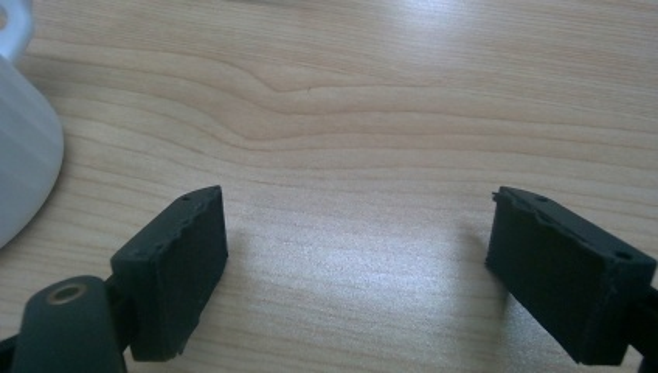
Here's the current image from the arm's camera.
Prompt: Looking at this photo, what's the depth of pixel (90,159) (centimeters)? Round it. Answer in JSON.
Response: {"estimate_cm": 12}

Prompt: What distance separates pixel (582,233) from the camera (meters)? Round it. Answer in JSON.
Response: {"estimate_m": 0.06}

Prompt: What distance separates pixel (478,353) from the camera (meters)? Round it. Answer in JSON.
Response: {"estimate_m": 0.09}

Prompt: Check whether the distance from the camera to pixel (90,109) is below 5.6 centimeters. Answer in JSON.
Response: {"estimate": false}

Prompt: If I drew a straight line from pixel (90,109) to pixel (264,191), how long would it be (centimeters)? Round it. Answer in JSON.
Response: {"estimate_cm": 8}

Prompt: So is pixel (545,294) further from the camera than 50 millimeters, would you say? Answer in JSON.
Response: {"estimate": true}

